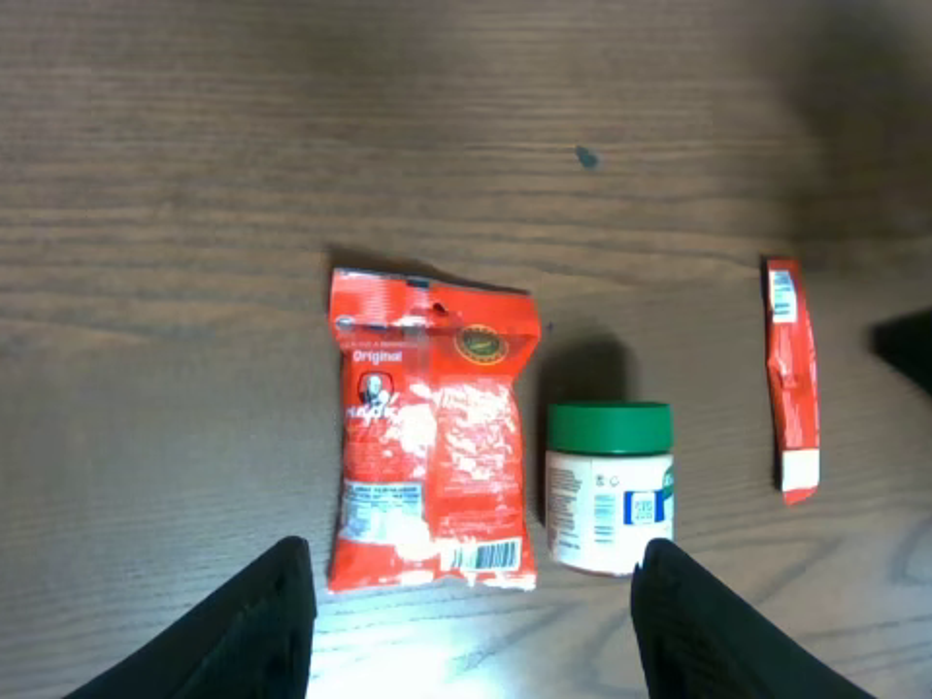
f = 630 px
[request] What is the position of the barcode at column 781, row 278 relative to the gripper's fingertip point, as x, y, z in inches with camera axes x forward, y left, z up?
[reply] (12.4, -8.1, 3.2)
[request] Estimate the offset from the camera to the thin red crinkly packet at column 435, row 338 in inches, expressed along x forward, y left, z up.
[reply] (12.9, 0.7, 0.2)
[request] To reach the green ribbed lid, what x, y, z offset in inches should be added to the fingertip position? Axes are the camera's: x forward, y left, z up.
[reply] (8.7, -2.4, -0.2)
